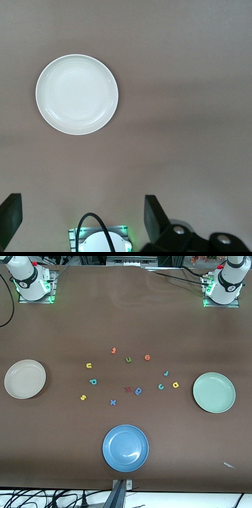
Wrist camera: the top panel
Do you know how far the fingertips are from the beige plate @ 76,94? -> Looks like 38.4 centimeters.
